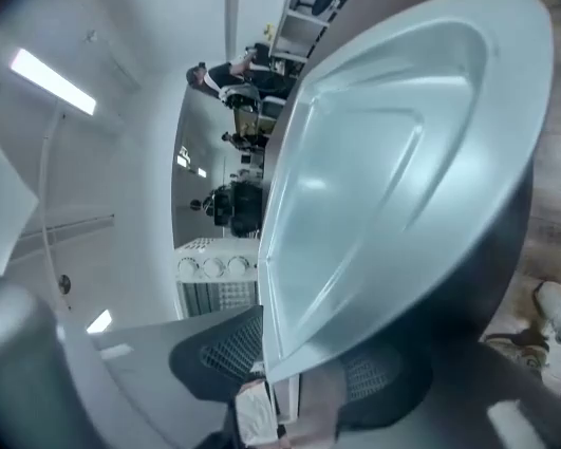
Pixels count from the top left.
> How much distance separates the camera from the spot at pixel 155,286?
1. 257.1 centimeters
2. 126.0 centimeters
1.
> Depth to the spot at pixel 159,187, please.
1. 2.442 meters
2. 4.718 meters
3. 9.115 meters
1.
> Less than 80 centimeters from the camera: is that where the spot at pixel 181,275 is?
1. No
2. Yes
2.
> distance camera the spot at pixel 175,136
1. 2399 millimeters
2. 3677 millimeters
1.
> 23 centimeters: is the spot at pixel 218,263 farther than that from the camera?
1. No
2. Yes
2.
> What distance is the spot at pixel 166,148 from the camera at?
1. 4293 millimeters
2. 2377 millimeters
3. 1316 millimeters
2.
